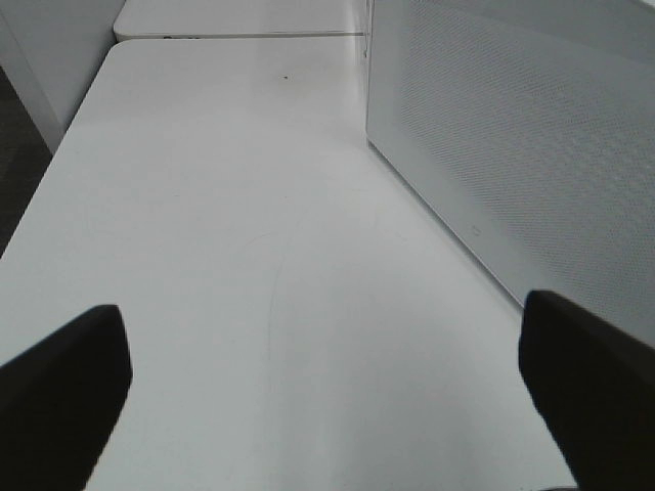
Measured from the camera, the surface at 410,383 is 37.4 cm away.
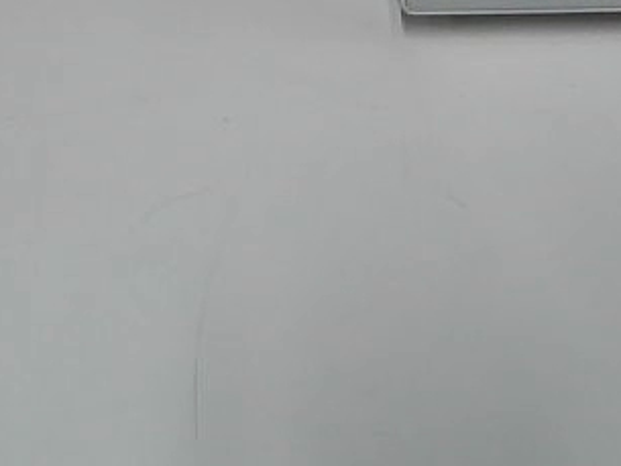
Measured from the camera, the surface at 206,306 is 43.0 cm away.
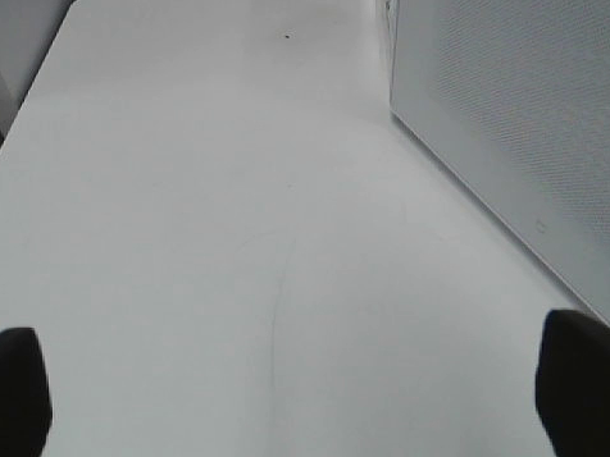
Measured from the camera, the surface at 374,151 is 52.1 cm away.
